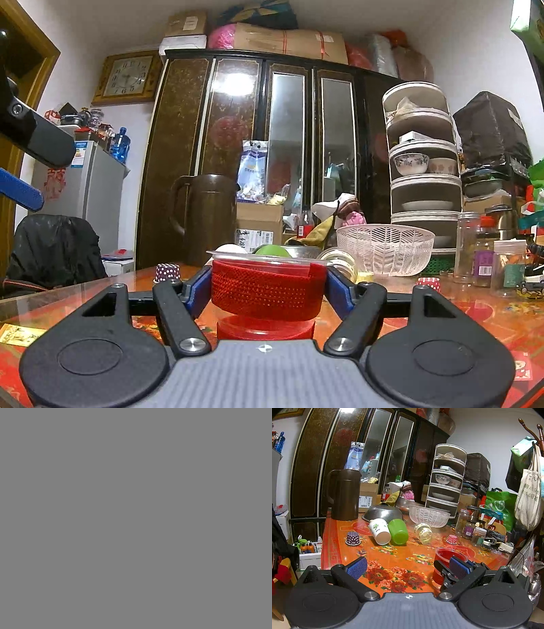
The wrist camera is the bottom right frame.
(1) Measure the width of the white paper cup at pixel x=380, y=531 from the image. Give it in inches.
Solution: 2.3
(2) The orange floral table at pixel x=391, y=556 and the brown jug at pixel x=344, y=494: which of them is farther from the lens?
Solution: brown jug
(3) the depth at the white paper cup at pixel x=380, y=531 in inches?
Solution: 15.3
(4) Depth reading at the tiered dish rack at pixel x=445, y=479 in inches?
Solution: 29.3
